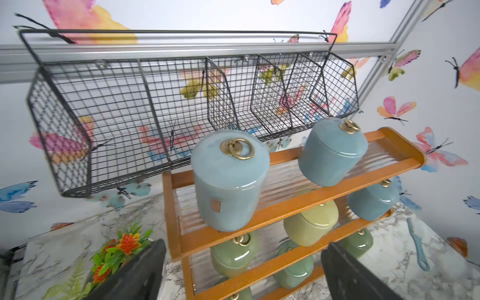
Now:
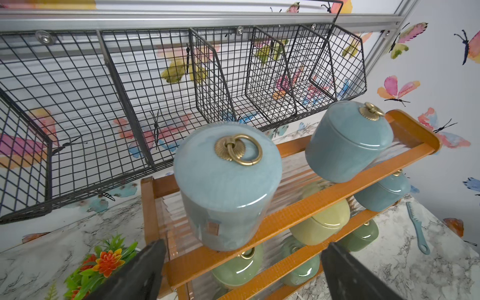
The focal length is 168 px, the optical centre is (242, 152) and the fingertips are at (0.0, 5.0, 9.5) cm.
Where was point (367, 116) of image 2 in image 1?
[345, 130]
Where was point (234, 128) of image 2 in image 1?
[235, 134]
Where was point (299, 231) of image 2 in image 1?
[294, 232]
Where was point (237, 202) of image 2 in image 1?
[234, 184]
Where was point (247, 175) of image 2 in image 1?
[243, 166]
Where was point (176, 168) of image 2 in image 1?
[192, 160]
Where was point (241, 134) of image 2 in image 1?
[239, 138]
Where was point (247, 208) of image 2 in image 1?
[242, 190]
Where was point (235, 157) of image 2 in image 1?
[234, 153]
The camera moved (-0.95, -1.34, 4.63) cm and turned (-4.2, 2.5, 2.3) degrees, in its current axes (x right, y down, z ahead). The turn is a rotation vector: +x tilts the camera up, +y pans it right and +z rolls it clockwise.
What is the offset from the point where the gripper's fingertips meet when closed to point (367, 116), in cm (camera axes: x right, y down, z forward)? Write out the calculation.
Same point in image 1: (345, 130)
Lens distortion: small
Without the rotation = (345, 130) rotated by (4.2, -2.5, -2.3) degrees = (335, 114)
Disparity in x = 335 - 367 = -32 px
Pixels from centre = 335 - 242 = 93 px
Depth = (focal length · move right - pixels from centre · move ahead) / disparity = (168 · (-0.95) - 93 · 4.63) / (-32) = (-159.6 - 430.59) / (-32) = -590.19 / (-32) = 18.4 cm
Right of the camera ≈ 13.7 cm
Down from the camera ≈ -3.8 cm
Offset = (right, down, depth) - fingertips = (13.7, -3.8, 18.4) - (0.0, 5.0, 9.5) = (13.7, -8.8, 8.9) cm
Between the fingers? no
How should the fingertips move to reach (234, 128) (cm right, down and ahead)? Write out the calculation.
Same point in image 1: (235, 134)
Lens distortion: small
Without the rotation = (235, 134) rotated by (4.2, -2.5, -2.3) degrees = (227, 122)
Disparity in x = 227 - 234 = -7 px, too small to triangulate
Depth ≈ 13.5 cm
Right of the camera = (x - centre x) · depth / focal length = (234 - 242) · 13.5 / 168 = -0.6 cm
Down from the camera = (y - centre y) · depth / focal length = (128 - 152) · 13.5 / 168 = -1.9 cm
Offset = (right, down, depth) - fingertips = (-0.6, -1.9, 13.5) - (0.0, 5.0, 9.5) = (-0.6, -6.9, 4.0) cm
Between the fingers? no
